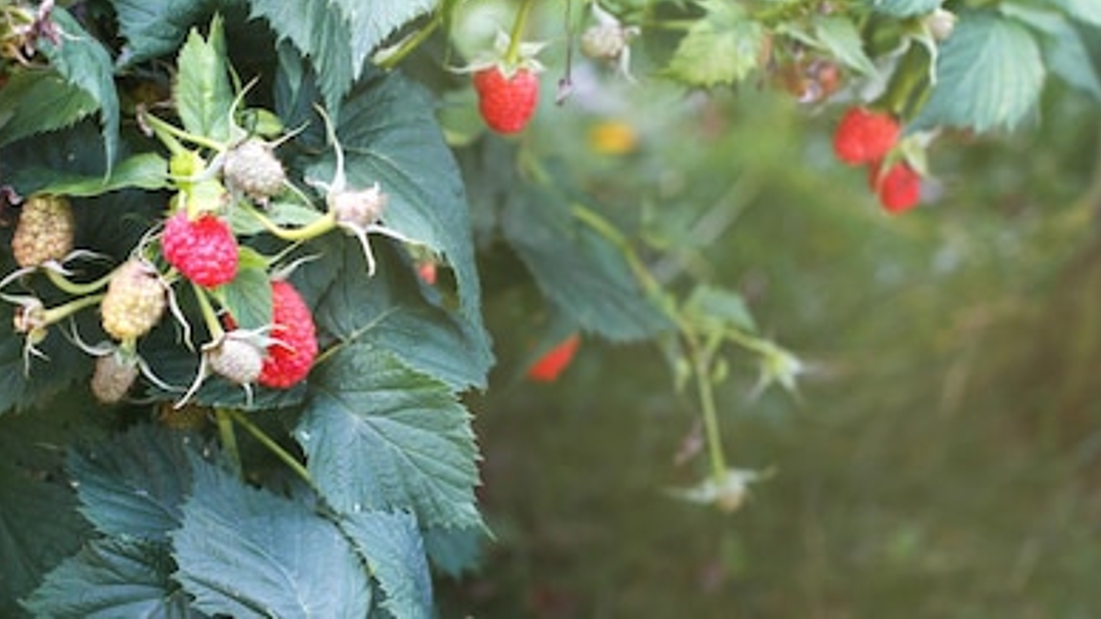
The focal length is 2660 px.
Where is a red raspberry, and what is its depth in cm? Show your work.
Position in the image: (288, 339)
Edges: (285, 387), (290, 285)
Span in the image = √((290 − 285)² + (387 − 285)²) = 102 px
Physical span ≈ 2.3 cm
Depth = focal length × physical span / span in the image = 2660 × 2.3 / 102 = 60.0 cm
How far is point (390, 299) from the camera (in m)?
0.648
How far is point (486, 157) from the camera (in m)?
0.788
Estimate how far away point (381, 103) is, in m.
0.643
